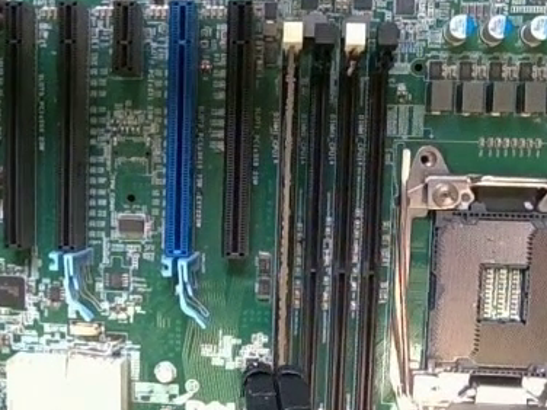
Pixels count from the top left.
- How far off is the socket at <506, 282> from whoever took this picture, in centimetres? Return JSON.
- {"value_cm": 21}
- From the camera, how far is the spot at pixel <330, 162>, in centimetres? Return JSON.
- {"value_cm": 21}
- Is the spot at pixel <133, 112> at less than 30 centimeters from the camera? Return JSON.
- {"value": true}
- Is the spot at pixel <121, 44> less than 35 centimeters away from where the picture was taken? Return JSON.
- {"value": true}
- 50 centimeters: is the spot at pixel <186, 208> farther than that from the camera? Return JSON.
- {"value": false}
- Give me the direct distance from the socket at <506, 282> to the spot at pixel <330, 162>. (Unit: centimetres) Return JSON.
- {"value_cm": 8}
